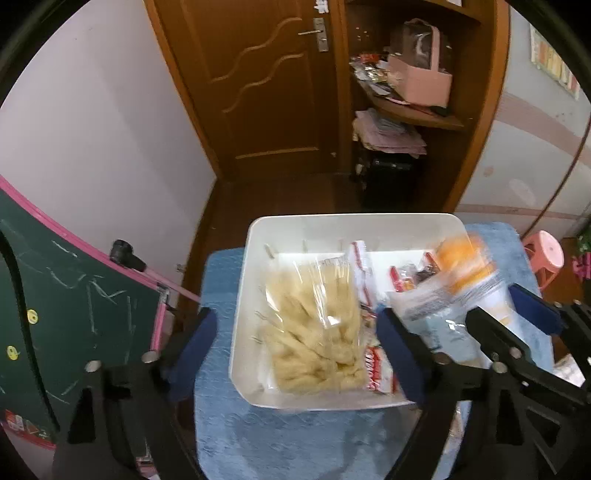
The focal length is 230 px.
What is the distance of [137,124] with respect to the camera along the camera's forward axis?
0.686 metres

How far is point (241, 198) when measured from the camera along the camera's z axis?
1.440 metres

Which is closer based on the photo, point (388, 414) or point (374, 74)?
point (388, 414)

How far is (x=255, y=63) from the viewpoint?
84.1cm

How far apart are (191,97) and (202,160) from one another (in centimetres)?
42.3

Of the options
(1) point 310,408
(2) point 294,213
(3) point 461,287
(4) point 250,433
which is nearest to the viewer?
(1) point 310,408

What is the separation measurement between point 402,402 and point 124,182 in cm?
101.4

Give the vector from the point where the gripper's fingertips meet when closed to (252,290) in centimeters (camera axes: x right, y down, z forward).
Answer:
(-5.4, 1.9, 16.6)

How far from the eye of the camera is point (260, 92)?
98.8 centimetres

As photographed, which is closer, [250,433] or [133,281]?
[250,433]

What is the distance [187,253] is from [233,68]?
102.8 centimetres

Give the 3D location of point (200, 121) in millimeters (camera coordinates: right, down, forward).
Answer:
(-558, -773, 1123)

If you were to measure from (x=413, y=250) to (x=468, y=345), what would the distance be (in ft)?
0.634

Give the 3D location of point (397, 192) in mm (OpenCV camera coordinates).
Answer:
(510, -284, 1014)

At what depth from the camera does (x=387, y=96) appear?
0.615 meters

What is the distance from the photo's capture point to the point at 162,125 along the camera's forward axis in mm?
856

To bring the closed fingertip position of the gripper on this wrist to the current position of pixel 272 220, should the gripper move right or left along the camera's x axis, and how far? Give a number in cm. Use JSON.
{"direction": "left", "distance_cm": 2.9}

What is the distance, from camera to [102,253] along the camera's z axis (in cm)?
38.5

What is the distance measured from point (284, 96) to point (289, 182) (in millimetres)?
578

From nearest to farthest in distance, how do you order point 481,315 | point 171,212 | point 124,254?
point 481,315
point 124,254
point 171,212

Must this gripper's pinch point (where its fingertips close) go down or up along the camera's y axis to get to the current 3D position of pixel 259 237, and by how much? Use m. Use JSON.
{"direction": "up", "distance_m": 0.053}

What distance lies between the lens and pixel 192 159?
3.809 feet

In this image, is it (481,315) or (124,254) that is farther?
(124,254)

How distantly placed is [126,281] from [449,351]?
2.066ft

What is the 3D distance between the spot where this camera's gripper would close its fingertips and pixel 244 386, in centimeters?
17.2

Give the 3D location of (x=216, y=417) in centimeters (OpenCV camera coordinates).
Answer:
(-11.4, 24.6, 25.4)

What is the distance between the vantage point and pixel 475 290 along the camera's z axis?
0.204 metres
